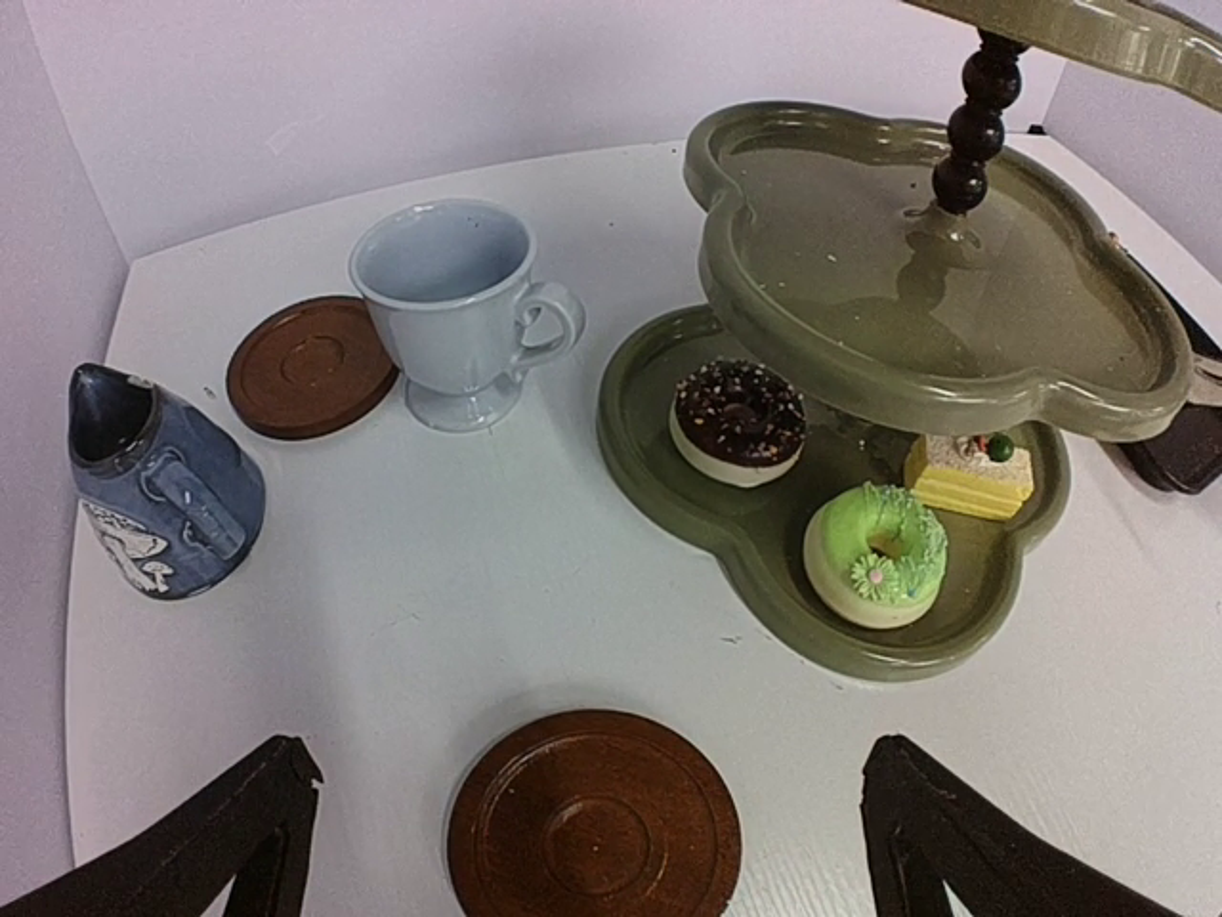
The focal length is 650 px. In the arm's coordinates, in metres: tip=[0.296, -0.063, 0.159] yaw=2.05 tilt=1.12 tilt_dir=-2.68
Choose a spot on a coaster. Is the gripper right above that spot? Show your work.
Coaster: at (596, 812)
Going straight down, the gripper lands at: (576, 844)
Error right in the picture ~ 0.007 m
Error up in the picture ~ 0.012 m
Picture right, in the arm's axes = (cos(yaw), sin(yaw)) = (cos(2.05), sin(2.05)) = (-0.461, 0.887)
Picture up, in the arm's axes = (-sin(yaw), cos(yaw)) = (-0.887, -0.461)
Move = error right * picture right + error up * picture up = 0.007 * (-0.461, 0.887) + 0.012 * (-0.887, -0.461) = (-0.014, 0.001) m
New position = tip + move = (0.296, -0.063) + (-0.014, 0.001) = (0.282, -0.062) m
Length of the move = sqrt((-0.014)**2 + 0.001**2) = 0.014 m
Lined up (within 0.02 m)? 0.014 < 0.02, so yes
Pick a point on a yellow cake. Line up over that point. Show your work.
Yellow cake: at (951, 476)
Going straight down, the gripper lands at: (576, 844)
Error right in the picture ~ 0.186 m
Error up in the picture ~ 0.155 m
Picture right, in the arm's axes = (cos(yaw), sin(yaw)) = (cos(2.05), sin(2.05)) = (-0.461, 0.887)
Picture up, in the arm's axes = (-sin(yaw), cos(yaw)) = (-0.887, -0.461)
Move = error right * picture right + error up * picture up = 0.186 * (-0.461, 0.887) + 0.155 * (-0.887, -0.461) = (-0.223, 0.094) m
New position = tip + move = (0.296, -0.063) + (-0.223, 0.094) = (0.073, 0.031) m
Length of the move = sqrt((-0.223)**2 + 0.094**2) = 0.242 m
Lined up before moving (within 0.02 m)? 0.242 >= 0.02, so no
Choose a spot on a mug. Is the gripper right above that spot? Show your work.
Mug: at (440, 272)
Going straight down, the gripper lands at: (576, 844)
Error right in the picture ~ -0.075 m
Error up in the picture ~ 0.254 m
Picture right, in the arm's axes = (cos(yaw), sin(yaw)) = (cos(2.05), sin(2.05)) = (-0.461, 0.887)
Picture up, in the arm's axes = (-sin(yaw), cos(yaw)) = (-0.887, -0.461)
Move = error right * picture right + error up * picture up = -0.075 * (-0.461, 0.887) + 0.254 * (-0.887, -0.461) = (-0.191, -0.184) m
New position = tip + move = (0.296, -0.063) + (-0.191, -0.184) = (0.105, -0.247) m
Length of the move = sqrt((-0.191)**2 + (-0.184)**2) = 0.265 m
Lined up (within 0.02 m)? 0.265 >= 0.02, so no
